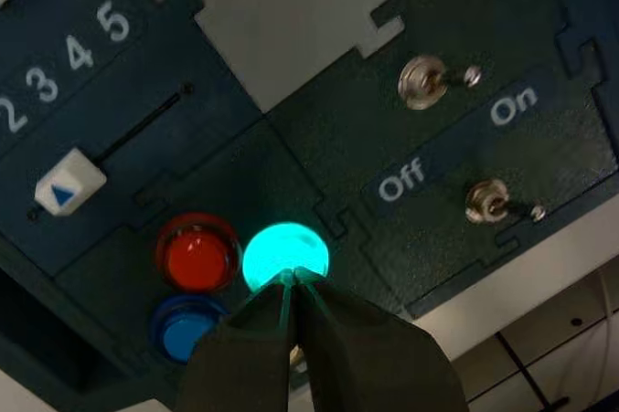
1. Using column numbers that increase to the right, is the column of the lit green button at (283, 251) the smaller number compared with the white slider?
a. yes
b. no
b
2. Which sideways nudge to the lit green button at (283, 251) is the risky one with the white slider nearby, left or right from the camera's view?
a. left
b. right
a
